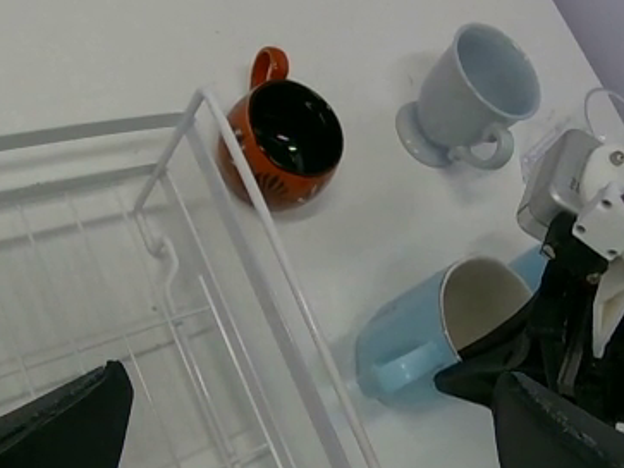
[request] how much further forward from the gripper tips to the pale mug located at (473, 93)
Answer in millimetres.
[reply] It's 352 millimetres.
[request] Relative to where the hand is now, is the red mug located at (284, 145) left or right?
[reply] Left, I think.
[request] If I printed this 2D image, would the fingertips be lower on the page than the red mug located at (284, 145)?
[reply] Yes.
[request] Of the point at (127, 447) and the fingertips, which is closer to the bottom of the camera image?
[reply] The point at (127, 447) is closer to the bottom edge than the fingertips.
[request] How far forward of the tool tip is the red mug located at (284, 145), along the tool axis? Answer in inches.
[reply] Still 12 inches.
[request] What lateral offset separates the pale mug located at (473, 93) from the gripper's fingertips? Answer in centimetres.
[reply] Approximately 10 centimetres to the right.
